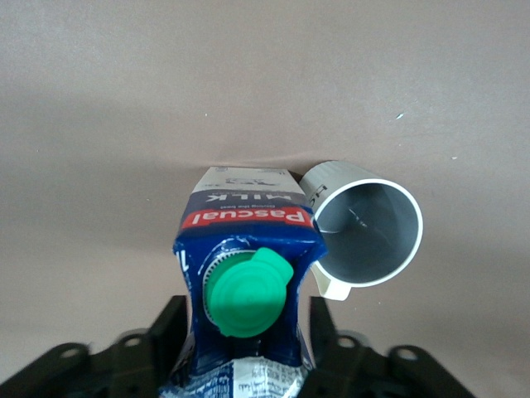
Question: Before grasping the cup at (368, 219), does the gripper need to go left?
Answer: no

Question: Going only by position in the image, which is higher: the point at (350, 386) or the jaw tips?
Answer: the jaw tips

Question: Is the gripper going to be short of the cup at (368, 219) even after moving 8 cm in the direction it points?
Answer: yes

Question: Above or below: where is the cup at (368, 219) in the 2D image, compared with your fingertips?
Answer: above

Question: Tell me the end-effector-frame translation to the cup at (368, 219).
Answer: 10.2 cm to the right, then 3.6 cm up, then 13.2 cm forward

